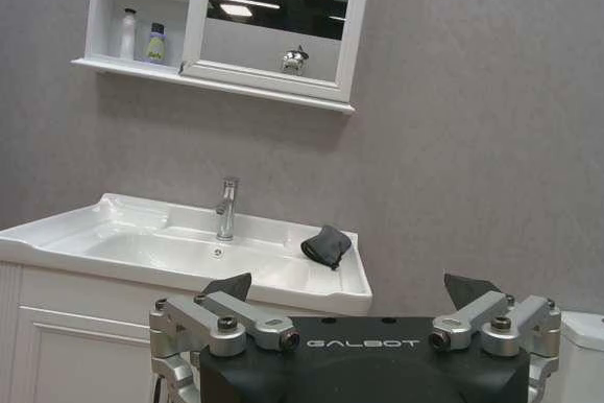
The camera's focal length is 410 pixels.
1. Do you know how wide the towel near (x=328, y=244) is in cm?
9.5
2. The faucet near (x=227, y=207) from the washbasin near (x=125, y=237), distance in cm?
28.6
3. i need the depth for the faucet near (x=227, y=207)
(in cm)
112.6
